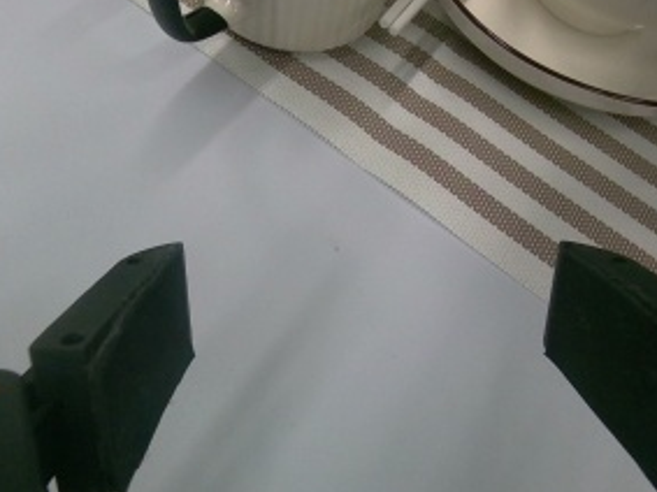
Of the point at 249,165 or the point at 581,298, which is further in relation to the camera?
the point at 249,165

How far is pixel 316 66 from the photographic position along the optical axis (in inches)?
8.59

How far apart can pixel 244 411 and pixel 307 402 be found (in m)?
0.020

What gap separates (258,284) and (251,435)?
0.163ft

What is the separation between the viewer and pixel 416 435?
0.541ft

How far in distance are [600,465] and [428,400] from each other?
6.2 centimetres

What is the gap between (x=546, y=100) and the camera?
9.17 inches

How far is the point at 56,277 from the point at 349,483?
0.381ft

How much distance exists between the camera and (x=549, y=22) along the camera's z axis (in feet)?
0.797

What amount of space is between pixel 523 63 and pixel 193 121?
0.131m

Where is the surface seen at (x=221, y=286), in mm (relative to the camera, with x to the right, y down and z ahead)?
(-37, 14, 174)

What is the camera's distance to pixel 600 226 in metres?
0.209

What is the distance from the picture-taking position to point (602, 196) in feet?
0.708

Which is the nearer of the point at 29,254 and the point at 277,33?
the point at 29,254

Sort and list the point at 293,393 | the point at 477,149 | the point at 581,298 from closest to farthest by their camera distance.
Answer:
the point at 581,298
the point at 293,393
the point at 477,149

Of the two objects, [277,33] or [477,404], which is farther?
[277,33]

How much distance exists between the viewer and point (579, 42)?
24.1 cm

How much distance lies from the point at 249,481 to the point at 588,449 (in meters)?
0.114

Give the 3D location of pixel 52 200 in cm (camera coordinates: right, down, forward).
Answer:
(-9.8, -1.6, 17.6)

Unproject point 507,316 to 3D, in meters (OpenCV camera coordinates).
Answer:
(0.066, 0.026, 0.186)

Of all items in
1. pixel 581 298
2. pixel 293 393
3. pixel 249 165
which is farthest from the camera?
pixel 249 165

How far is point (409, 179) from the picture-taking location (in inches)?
7.95

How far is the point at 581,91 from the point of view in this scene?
0.197m
